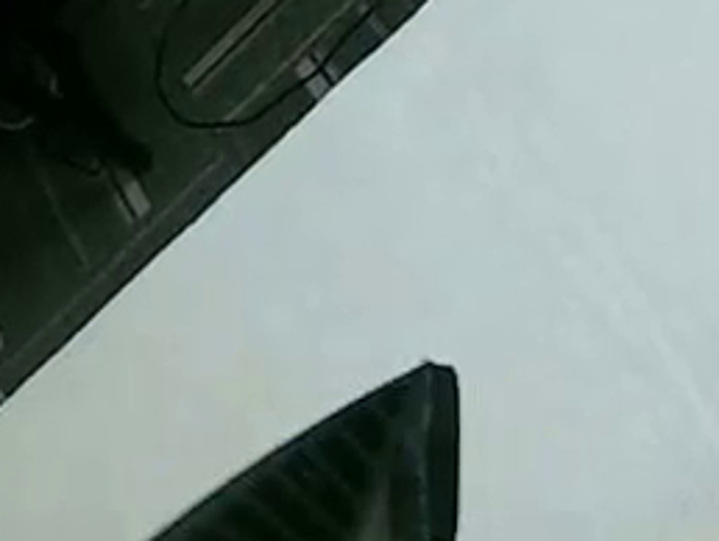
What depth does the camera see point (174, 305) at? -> 38.1 cm
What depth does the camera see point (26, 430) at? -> 39.9 cm
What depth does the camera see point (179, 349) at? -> 37.4 cm
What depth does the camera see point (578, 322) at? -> 30.5 cm
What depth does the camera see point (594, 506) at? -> 28.8 cm
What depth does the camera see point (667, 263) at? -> 29.6 cm
